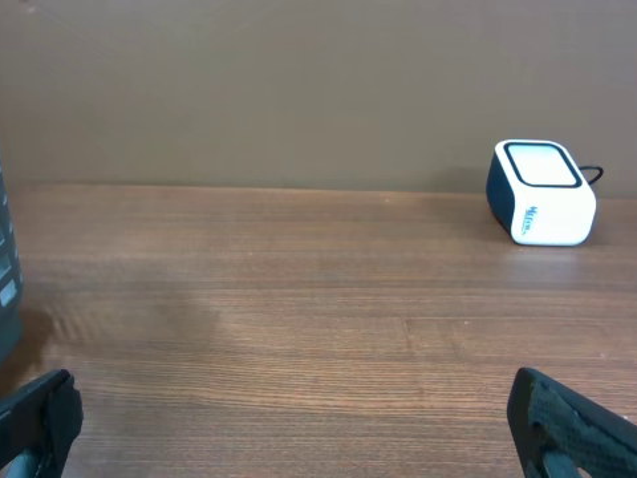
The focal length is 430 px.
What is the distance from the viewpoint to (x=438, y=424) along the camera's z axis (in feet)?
0.955

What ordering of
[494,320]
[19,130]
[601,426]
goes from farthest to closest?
[19,130], [494,320], [601,426]

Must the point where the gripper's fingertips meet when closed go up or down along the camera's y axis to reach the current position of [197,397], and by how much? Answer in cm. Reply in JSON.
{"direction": "down", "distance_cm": 7.8}

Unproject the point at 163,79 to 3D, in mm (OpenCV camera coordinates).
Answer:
(-207, -214, 564)

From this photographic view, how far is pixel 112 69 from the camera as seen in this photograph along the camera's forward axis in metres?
0.557

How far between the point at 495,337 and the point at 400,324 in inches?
3.09

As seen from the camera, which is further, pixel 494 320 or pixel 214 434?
pixel 494 320

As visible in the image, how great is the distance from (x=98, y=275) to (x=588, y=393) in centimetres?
43.4

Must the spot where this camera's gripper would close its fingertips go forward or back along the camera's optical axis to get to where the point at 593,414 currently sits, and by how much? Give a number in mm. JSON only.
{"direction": "back", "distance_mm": 21}

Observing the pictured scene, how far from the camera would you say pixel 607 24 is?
20.84 inches

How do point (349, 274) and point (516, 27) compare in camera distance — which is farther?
point (516, 27)

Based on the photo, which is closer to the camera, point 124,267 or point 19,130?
point 124,267

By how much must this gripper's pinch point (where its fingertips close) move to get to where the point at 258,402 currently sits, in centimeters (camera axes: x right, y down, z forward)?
(-3.6, 8.1, 20.3)

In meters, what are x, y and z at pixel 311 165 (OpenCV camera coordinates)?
(-0.012, -0.106, 0.623)

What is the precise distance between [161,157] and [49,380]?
0.583 m

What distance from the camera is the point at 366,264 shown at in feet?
1.492

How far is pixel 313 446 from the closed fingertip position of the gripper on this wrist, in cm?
20.1

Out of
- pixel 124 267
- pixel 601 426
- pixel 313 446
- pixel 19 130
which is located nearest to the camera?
pixel 601 426

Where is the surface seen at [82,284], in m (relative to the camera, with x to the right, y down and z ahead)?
(-0.229, 0.045, 0.405)

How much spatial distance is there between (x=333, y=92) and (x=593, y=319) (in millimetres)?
392

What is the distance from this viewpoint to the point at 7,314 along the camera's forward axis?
308mm

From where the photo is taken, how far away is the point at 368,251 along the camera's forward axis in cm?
47.9

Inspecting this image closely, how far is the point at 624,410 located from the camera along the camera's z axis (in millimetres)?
307

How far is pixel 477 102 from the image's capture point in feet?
1.894

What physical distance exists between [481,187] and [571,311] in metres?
0.274

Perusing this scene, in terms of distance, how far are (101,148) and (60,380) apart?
0.611 metres

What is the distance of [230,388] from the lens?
30.8cm
